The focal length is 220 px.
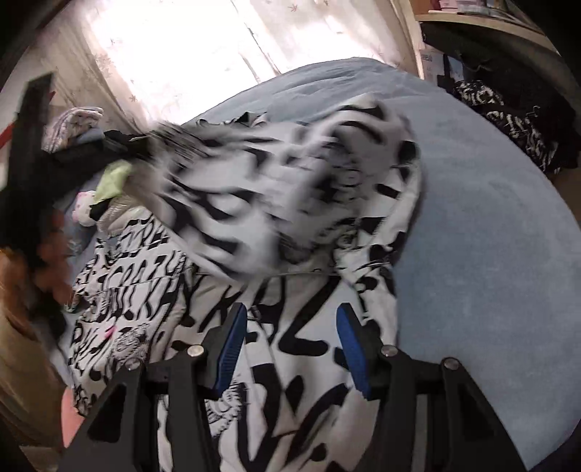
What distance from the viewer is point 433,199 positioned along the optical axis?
228 millimetres

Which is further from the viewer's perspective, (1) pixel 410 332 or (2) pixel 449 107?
(2) pixel 449 107

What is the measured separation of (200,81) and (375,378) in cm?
161.8

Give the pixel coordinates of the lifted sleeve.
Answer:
(254, 189)

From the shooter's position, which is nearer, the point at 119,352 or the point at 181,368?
the point at 181,368

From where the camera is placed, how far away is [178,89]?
107.2 centimetres

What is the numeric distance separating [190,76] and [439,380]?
1.660 metres

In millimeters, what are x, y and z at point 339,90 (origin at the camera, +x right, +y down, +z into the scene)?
(155, -499, 561)

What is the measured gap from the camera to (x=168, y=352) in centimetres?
19.9

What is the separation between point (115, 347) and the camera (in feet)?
0.744

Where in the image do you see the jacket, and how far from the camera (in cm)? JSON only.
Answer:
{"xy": [291, 345], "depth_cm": 16.8}

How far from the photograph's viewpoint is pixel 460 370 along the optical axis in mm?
59

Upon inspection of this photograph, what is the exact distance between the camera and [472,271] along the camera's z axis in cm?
16.1

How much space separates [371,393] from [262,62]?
150.8cm

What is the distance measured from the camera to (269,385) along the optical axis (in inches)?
5.82

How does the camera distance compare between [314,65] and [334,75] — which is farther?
[314,65]

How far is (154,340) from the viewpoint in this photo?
0.219 metres

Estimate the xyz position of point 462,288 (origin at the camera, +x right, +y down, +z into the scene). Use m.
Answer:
(0.156, 0.035, 0.158)

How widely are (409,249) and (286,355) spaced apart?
0.154 metres
